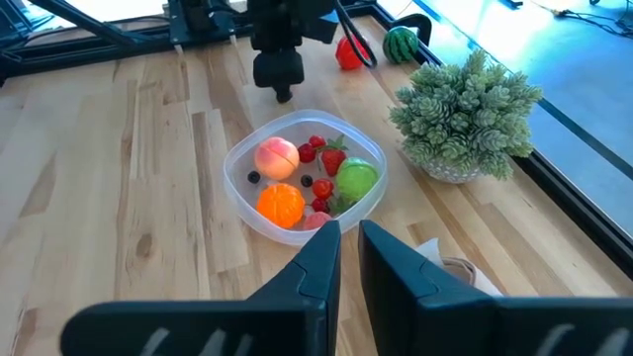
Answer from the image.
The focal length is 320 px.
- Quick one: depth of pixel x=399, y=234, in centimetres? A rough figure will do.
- 38 centimetres.
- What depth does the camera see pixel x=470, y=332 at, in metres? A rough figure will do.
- 0.04 metres.
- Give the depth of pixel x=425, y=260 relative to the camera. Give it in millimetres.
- 76 millimetres.
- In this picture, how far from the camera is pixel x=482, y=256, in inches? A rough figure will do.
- 14 inches.
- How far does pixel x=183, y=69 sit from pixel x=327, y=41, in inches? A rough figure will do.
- 13 inches.
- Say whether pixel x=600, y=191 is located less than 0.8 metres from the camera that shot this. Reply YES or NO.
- NO.
